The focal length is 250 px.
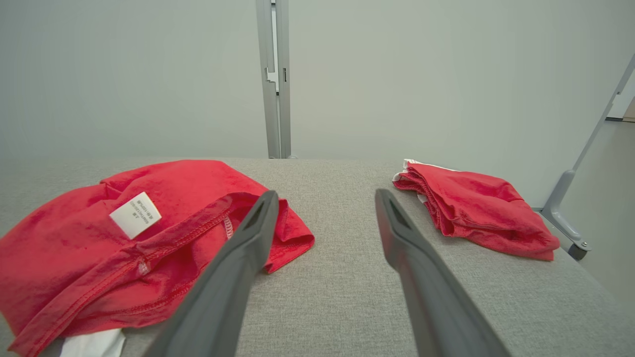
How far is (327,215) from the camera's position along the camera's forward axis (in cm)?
32.2

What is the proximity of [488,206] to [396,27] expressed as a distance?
533 millimetres

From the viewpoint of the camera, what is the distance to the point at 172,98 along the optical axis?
2.311 feet

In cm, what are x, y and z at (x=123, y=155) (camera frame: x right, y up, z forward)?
(-63.0, 7.1, 78.8)

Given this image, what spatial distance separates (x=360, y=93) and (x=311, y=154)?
24.0 cm

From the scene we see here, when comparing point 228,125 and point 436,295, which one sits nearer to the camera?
point 436,295

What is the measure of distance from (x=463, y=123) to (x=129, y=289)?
0.83m

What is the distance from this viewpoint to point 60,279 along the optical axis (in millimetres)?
168

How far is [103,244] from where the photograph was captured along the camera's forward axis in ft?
0.62

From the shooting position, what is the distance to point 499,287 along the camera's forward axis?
0.24 meters

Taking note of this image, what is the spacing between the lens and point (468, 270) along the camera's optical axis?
25.6 cm

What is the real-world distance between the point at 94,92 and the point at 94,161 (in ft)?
1.29

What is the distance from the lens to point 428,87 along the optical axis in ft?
2.23

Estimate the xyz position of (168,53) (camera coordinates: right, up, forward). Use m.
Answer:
(-0.399, 0.334, 0.650)

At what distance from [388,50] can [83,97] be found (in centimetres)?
88.8

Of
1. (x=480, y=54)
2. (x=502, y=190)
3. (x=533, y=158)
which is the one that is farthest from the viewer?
(x=533, y=158)

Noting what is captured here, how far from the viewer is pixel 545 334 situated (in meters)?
0.20

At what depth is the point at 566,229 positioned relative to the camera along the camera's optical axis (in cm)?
80.0

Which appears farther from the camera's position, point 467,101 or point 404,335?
point 467,101

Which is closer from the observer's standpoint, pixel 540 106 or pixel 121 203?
pixel 121 203

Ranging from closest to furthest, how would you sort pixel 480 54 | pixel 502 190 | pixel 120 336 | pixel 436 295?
pixel 436 295, pixel 120 336, pixel 502 190, pixel 480 54

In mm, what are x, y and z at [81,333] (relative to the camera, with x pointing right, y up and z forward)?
(-178, -119, 176)

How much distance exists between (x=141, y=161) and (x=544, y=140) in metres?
1.07
